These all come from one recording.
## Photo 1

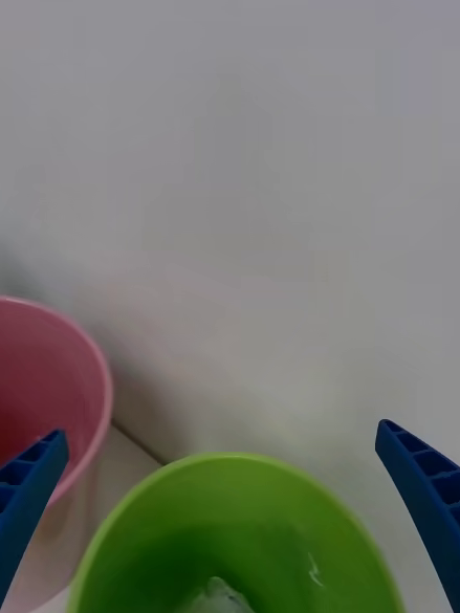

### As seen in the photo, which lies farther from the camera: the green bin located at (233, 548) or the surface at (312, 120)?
the green bin located at (233, 548)

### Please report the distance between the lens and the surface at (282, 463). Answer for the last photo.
about 25.6 cm

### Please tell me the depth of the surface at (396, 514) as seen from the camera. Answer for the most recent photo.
about 31.9 cm

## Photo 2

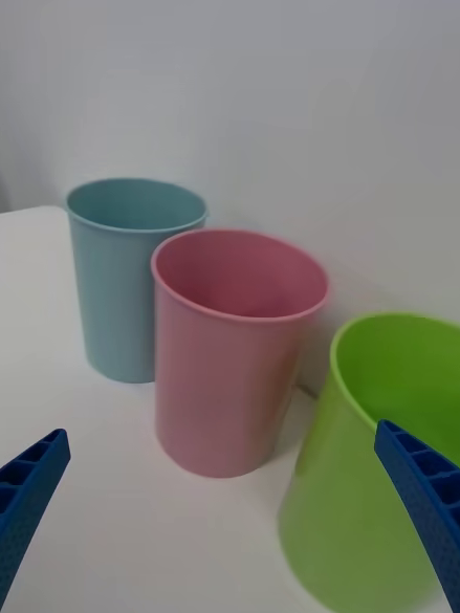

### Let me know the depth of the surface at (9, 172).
about 102.6 cm

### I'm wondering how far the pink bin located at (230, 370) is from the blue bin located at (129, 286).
about 17.2 cm

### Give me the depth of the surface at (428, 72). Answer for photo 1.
about 19.1 cm

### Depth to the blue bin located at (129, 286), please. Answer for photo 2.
about 45.5 cm

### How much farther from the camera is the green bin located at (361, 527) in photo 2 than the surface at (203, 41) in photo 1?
4.9 cm

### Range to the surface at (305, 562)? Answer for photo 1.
about 27.2 cm

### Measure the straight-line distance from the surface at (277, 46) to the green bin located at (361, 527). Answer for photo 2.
about 47.6 cm

